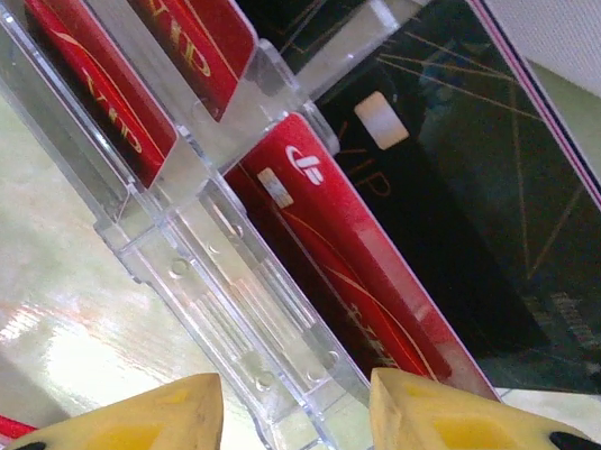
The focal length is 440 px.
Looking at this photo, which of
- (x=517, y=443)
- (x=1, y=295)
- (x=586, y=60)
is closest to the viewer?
(x=517, y=443)

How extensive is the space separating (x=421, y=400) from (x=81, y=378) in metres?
0.165

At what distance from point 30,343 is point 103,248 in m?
0.053

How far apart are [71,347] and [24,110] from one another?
0.329ft

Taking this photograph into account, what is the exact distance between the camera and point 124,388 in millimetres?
189

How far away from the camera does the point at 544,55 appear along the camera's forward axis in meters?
0.167

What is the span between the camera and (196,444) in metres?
0.072

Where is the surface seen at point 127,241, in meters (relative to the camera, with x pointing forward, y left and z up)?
(0.181, 0.073, -0.007)

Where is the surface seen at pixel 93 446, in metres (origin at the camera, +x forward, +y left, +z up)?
(0.066, 0.032, -0.034)

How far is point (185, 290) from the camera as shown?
185 millimetres

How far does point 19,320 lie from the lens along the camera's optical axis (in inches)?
7.19

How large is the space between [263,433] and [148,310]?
0.074 meters

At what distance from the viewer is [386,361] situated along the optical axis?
0.119 metres

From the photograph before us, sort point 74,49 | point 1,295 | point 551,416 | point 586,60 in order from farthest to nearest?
point 551,416
point 1,295
point 586,60
point 74,49

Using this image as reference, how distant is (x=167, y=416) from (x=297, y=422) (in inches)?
5.43

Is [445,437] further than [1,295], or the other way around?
[1,295]

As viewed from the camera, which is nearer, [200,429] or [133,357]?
[200,429]

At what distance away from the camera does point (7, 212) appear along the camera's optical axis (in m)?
0.177

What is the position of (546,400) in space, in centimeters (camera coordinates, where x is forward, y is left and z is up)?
(20.0, -11.2, -8.0)

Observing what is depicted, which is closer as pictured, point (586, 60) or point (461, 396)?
point (461, 396)

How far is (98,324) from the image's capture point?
0.185 meters

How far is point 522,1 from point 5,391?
0.252 meters

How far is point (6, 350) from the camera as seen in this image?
7.23 inches
